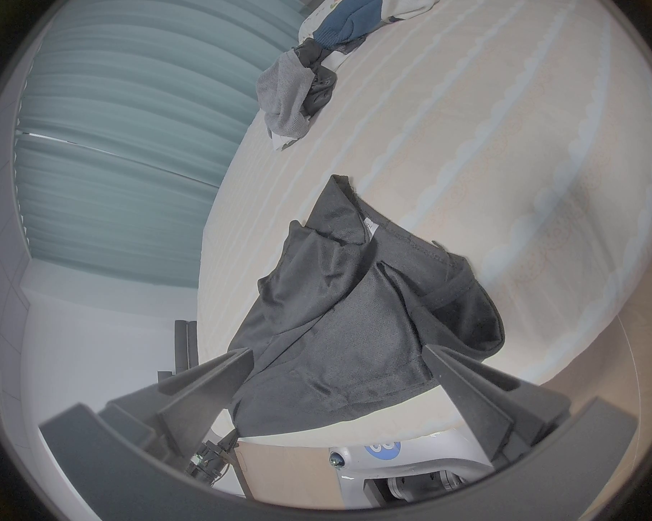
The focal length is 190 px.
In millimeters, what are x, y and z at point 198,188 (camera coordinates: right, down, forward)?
(-1114, -624, 1377)

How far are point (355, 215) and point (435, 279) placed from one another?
102 millimetres

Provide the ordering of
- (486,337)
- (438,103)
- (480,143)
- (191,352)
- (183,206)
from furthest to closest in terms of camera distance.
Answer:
(191,352) → (183,206) → (438,103) → (480,143) → (486,337)

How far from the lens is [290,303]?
0.253m

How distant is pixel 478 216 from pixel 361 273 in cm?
11.3

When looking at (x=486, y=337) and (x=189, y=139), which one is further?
(x=189, y=139)

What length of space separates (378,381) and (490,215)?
0.154 m

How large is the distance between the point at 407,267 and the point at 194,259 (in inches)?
94.83

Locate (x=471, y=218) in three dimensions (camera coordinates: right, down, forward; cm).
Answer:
(10.8, -3.1, 11.4)

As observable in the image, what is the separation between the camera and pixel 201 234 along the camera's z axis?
172.7 cm

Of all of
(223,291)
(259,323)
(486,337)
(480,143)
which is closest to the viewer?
(486,337)

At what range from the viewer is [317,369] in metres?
0.183

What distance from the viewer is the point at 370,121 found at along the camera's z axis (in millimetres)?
209

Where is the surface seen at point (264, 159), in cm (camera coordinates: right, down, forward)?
(-18.3, -29.7, 49.5)

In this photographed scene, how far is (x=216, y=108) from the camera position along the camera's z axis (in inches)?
38.93

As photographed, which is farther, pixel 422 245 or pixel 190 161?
pixel 190 161

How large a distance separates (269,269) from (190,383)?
27.8 centimetres

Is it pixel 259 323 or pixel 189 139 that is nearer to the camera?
pixel 259 323

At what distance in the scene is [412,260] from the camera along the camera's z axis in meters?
0.143

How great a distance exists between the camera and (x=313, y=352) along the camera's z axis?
0.193 metres

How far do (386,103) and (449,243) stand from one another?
0.680ft

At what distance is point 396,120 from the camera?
0.584 feet

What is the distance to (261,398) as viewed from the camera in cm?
27.1
